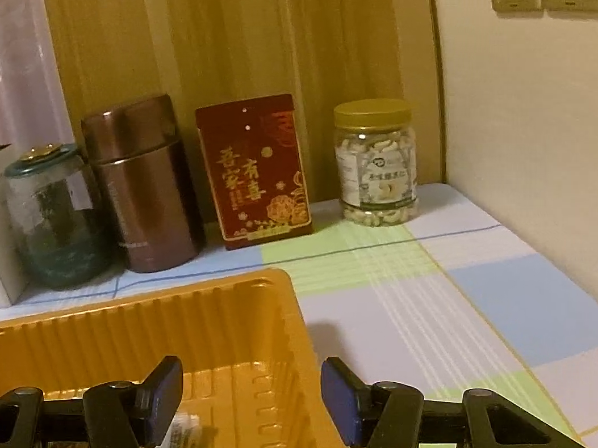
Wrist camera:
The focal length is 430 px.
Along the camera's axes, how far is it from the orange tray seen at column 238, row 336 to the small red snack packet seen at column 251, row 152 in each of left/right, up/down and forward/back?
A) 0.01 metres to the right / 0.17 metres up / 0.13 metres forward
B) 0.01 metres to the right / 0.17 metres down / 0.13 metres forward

A

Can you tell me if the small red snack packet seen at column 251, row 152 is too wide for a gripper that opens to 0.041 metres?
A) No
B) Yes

B

